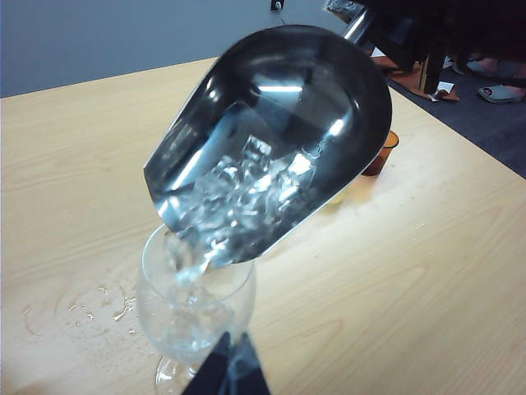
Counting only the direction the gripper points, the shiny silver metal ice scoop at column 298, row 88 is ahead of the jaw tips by 19.5 centimetres.
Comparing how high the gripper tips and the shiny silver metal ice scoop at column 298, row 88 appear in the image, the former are lower.
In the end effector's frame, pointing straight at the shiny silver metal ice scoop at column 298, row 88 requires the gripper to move up.
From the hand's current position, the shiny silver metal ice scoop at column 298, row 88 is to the right.
